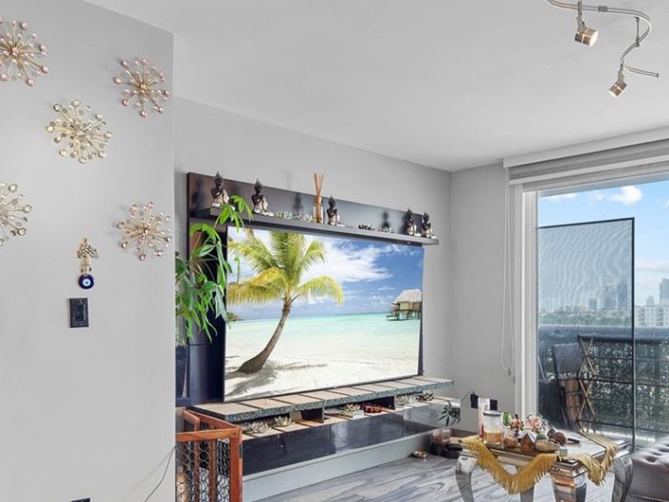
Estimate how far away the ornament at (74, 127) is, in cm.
227.1
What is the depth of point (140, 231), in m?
2.43
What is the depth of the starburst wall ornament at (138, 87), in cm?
244.7
